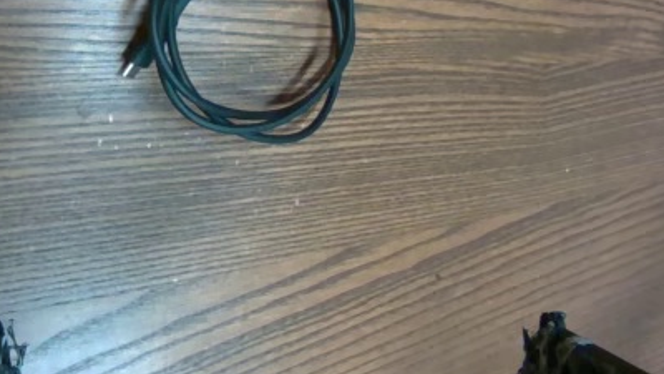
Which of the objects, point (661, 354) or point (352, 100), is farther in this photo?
point (661, 354)

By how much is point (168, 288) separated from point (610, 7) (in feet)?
1.018

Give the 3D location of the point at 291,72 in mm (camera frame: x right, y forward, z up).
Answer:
(-19, 248, 53)

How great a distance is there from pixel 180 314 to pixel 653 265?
0.373m

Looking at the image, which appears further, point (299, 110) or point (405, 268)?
point (405, 268)

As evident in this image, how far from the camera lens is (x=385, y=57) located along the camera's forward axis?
0.893ft

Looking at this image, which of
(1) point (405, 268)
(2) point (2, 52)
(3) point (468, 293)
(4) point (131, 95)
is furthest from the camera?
(3) point (468, 293)

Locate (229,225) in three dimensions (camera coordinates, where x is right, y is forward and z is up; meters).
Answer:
(-0.049, 0.252, -0.018)

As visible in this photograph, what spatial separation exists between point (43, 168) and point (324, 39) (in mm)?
136

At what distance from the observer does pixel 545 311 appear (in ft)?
1.285

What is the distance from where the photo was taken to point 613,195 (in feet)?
1.301

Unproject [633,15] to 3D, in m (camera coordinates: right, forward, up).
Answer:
(0.192, 0.359, 0.110)

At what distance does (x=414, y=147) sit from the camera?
0.970 feet

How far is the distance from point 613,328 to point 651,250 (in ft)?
0.217

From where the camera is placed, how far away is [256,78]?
0.240 meters

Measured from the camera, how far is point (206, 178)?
9.46 inches

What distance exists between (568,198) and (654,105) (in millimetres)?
96

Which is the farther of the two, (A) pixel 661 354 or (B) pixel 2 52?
(A) pixel 661 354

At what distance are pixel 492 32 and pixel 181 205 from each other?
19.2cm

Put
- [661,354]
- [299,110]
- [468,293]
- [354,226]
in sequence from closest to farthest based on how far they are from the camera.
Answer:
[299,110]
[354,226]
[468,293]
[661,354]

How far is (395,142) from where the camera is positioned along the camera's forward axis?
0.948 ft

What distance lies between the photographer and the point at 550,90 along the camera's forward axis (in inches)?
13.32

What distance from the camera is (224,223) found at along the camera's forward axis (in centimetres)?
25.1
